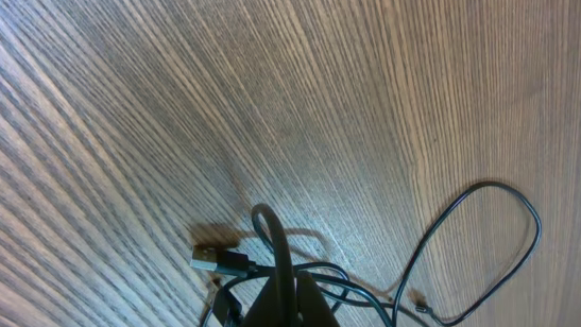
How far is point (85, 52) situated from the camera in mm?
122

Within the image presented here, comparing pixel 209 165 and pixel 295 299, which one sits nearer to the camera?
pixel 295 299

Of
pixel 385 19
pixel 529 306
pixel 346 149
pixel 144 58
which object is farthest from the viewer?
pixel 529 306

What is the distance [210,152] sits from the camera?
0.156 m

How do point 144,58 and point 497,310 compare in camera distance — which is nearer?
point 144,58

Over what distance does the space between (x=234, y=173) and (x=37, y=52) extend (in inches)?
3.43

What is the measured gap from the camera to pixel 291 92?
6.16 inches

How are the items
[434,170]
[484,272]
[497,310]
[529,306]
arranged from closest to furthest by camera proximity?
[434,170] < [484,272] < [497,310] < [529,306]

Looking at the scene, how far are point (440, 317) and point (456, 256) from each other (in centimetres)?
7.8

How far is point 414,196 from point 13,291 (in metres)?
0.216

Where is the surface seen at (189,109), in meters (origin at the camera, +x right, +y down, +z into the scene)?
(-0.042, -0.022, 0.144)

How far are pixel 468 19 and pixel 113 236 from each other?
202 millimetres

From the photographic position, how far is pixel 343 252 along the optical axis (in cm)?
21.8

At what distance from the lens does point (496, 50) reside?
18.6 cm

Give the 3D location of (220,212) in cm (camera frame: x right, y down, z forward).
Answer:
(-3.5, 2.5, 17.3)

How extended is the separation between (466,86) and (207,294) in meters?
0.187

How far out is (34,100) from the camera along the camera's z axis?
12.4 cm

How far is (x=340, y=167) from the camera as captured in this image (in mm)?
186

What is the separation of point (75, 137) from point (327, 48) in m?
0.109

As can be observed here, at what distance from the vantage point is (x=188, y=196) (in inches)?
6.40

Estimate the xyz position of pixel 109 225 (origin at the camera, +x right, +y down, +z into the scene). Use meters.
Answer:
(-0.081, 0.028, 0.156)

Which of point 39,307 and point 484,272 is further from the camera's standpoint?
point 484,272

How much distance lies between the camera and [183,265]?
0.591 feet
